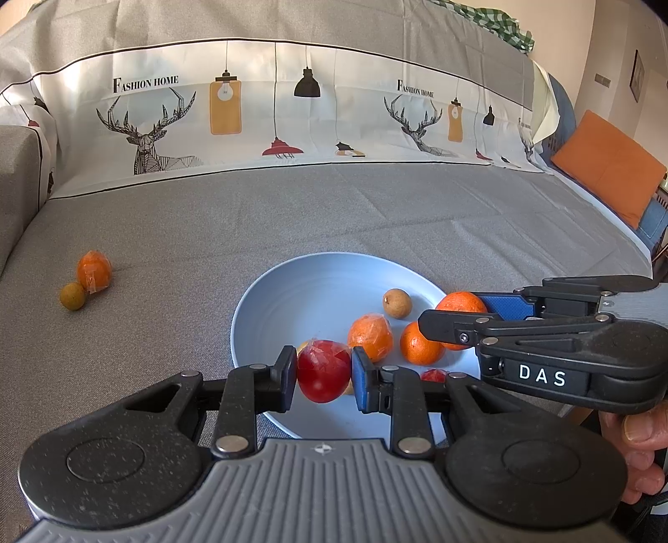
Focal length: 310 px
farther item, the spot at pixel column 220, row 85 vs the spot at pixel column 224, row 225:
the spot at pixel column 220, row 85
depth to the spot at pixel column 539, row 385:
9.2 cm
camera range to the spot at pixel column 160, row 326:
23.6 cm
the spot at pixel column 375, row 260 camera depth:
30.4 cm
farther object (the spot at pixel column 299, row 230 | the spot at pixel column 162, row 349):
the spot at pixel column 299, row 230
